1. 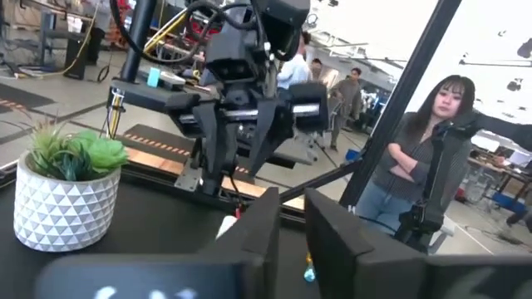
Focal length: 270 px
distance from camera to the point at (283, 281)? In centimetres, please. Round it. 52cm
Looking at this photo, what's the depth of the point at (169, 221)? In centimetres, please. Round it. 56cm
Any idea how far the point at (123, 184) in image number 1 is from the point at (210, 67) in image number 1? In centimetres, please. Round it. 46cm
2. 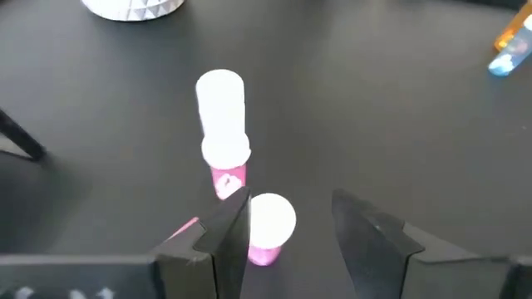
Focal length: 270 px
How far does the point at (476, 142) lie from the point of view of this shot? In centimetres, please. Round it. 25cm
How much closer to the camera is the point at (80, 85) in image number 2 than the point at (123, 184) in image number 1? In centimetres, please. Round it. 36cm
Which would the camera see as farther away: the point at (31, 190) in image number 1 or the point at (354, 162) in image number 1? The point at (354, 162) in image number 1
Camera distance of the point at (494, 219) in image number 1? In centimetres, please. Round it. 413cm
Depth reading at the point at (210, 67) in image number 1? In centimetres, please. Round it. 28cm
